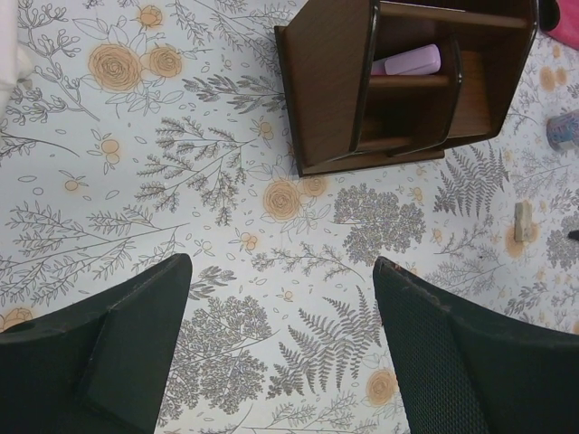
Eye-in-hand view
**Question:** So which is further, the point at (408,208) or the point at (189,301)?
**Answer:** The point at (408,208)

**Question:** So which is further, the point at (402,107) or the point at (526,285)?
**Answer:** The point at (526,285)

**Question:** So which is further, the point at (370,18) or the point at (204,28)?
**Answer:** The point at (204,28)

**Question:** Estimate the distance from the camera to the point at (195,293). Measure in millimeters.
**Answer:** 311 millimeters

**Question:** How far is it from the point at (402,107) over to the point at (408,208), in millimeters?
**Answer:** 126 millimeters

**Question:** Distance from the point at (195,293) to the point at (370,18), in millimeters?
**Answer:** 251 millimeters

